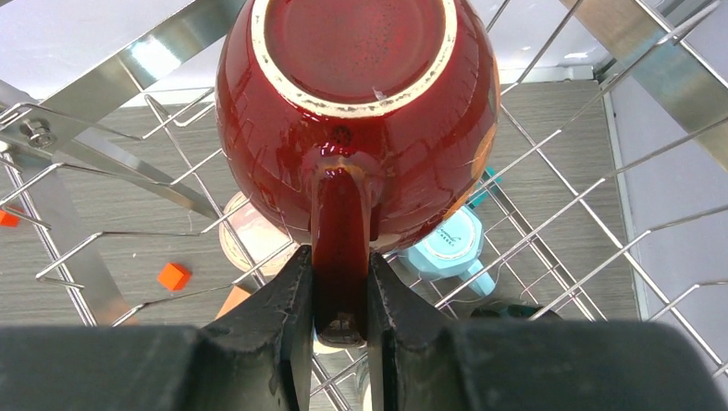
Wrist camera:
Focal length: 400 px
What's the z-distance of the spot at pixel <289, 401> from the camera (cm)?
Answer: roughly 7.0 centimeters
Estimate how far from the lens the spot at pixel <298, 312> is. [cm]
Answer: roughly 8.5 centimeters
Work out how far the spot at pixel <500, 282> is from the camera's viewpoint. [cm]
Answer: roughly 49.1 centimeters
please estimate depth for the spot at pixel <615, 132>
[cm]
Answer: roughly 54.4 centimeters
